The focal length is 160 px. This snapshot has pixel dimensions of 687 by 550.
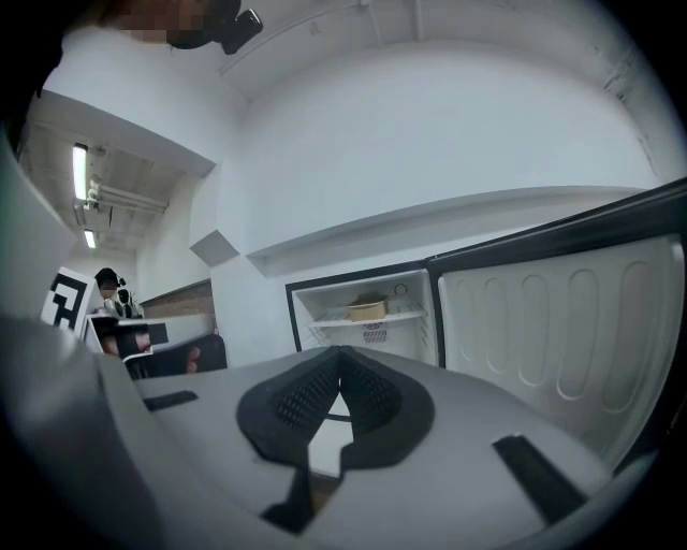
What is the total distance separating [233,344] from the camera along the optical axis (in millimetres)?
892

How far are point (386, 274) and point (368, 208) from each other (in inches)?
15.58

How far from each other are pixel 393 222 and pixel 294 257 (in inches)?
23.26

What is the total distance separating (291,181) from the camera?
79.5 cm

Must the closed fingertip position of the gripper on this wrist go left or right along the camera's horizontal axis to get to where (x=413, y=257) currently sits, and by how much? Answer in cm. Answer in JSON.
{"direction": "right", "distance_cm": 34.6}

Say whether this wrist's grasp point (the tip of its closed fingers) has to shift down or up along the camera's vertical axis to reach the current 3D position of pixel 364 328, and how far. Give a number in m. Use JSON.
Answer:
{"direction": "down", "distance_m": 0.166}

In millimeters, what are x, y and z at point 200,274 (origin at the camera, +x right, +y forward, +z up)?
(-1262, 1157, -28)

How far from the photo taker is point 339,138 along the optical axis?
2.333ft

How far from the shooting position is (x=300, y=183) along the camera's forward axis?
30.59 inches

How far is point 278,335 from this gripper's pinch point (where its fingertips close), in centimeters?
103.0

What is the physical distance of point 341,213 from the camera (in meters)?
0.70

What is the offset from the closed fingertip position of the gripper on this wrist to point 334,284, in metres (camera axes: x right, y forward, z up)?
(-0.016, 0.317, 0.019)

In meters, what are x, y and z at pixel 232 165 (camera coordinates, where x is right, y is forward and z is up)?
(-0.745, 0.850, 0.710)

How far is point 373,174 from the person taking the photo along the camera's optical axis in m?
0.66

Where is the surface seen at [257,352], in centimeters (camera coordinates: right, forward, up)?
(-51.2, 84.0, -48.7)

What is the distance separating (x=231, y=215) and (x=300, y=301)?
2.516ft

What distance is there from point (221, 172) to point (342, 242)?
2.904 feet

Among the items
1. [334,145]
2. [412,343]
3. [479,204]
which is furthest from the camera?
[334,145]

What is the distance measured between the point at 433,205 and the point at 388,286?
41.0 centimetres

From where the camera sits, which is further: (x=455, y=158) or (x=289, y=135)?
(x=289, y=135)

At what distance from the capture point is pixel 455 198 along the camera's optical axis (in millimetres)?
560

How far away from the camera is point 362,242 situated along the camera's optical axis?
81.8 cm

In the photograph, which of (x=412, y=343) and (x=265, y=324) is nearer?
(x=412, y=343)

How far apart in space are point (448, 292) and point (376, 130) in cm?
84.0

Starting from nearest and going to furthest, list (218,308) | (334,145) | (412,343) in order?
(412,343) → (334,145) → (218,308)

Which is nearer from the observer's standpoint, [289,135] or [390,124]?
[390,124]

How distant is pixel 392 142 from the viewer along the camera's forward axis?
2.068 feet
